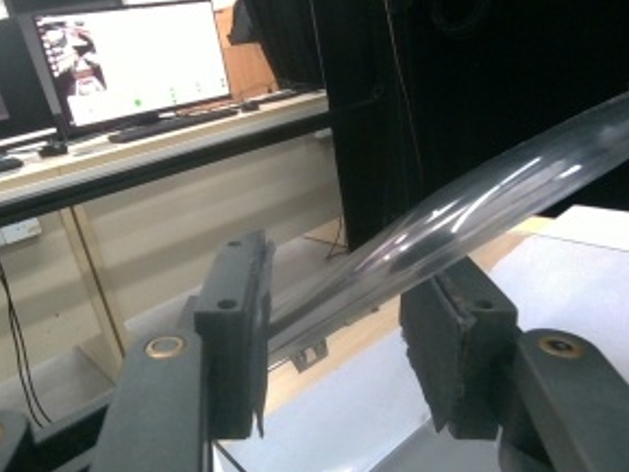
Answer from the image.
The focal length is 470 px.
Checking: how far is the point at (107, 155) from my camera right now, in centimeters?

about 122.5 cm

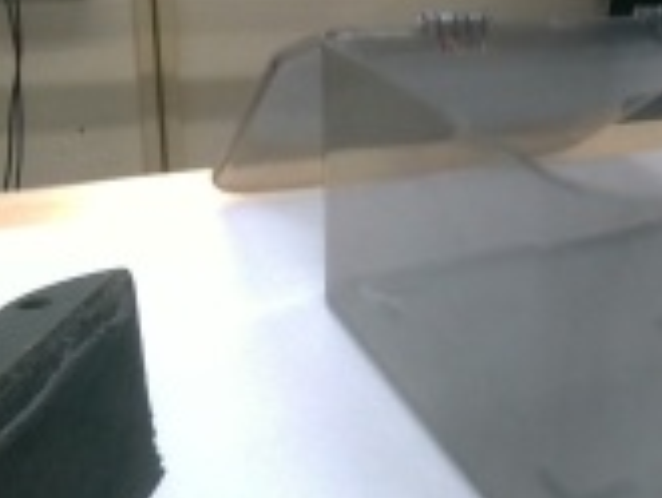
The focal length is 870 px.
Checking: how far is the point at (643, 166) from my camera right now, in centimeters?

about 38.5 cm

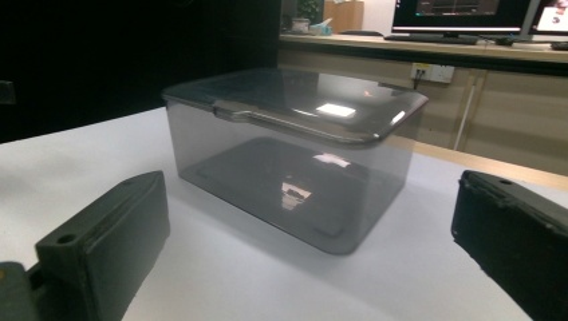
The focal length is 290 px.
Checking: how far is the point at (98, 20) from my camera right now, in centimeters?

about 103.9 cm

